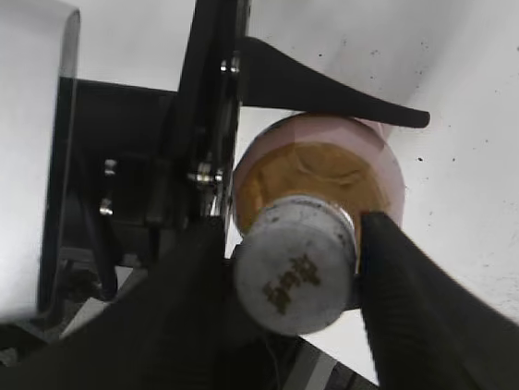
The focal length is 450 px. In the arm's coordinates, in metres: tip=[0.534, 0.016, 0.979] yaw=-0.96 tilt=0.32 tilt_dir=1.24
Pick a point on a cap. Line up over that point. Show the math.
Cap: at (295, 273)
Where the gripper would land: (293, 248)
Gap right in the picture ≈ 0.003 m
Gap up in the picture ≈ 0.000 m
Picture right, in the arm's axes = (cos(yaw), sin(yaw)) = (cos(-0.96), sin(-0.96)) = (0.574, -0.819)
Picture up, in the arm's axes = (-sin(yaw), cos(yaw)) = (0.819, 0.574)
Move = gap right × picture right + gap up × picture up = 0.003 × (0.574, -0.819) + 0.000 × (0.819, 0.574) = (0.002, -0.002) m
Target = tip + move = (0.534, 0.016) + (0.002, -0.002) = (0.536, 0.014) m
Distance to move = √(0.002² + (-0.002)²) = 0.003 m
Lined up already (within 0.02 m)? 0.003 < 0.02, so yes
